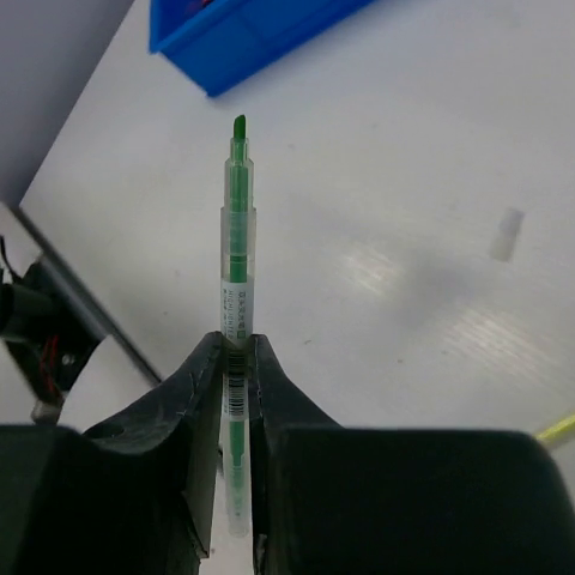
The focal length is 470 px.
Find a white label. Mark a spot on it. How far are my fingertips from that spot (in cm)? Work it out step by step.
Where the fingertips would meet: at (236, 344), depth ≈ 14.9 cm
White label: at (235, 294), depth ≈ 13.4 cm
Ahead = object depth - fingertip depth = 13.4 - 14.9 = -1.5 cm
Right of the fingertips ≈ 0.0 cm
Down from the fingertips ≈ -1.6 cm
Straight-line distance = √(ahead² + right² + down²) = √((-1.5)² + 0.0² + (-1.6)²) = 2.2 cm
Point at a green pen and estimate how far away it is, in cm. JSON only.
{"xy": [237, 215], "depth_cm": 12.7}
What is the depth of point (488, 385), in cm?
27.2
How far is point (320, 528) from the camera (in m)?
0.029
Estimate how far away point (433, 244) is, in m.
0.315
